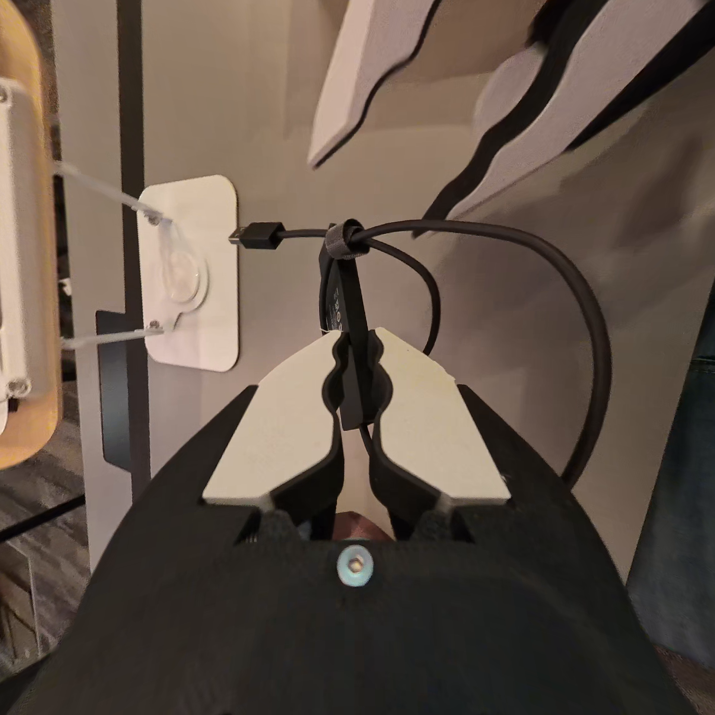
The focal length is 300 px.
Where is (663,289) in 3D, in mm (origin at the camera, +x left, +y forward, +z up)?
(-215, 211, 48)

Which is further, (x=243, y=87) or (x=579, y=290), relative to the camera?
(x=243, y=87)

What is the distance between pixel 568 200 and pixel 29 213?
386 millimetres

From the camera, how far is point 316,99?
0.948 ft

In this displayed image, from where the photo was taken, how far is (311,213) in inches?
12.08

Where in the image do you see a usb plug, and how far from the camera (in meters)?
[257, 237], 0.171 meters

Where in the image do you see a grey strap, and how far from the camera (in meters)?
(342, 241), 0.138 meters

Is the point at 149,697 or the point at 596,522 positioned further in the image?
the point at 596,522

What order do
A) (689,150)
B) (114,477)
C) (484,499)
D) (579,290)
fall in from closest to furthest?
(484,499)
(579,290)
(689,150)
(114,477)

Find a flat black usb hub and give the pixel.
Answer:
(344, 301)

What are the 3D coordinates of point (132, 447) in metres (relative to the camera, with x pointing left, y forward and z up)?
(0.355, 0.474, -0.142)

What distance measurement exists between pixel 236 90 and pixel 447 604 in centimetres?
44.9

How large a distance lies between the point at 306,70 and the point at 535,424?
0.390 meters

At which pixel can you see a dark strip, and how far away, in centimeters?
(129,116), 38.6 centimeters

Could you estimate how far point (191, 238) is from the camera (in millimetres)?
367

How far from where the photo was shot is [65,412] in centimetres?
183.9

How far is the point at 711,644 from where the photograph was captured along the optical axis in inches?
9.01

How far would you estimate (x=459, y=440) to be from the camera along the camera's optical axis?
0.075 metres

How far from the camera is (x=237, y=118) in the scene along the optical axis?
0.326 meters

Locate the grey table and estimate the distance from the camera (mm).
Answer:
[503, 367], 257 mm

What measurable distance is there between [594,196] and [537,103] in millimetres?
162

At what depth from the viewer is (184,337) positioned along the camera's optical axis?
0.394 meters
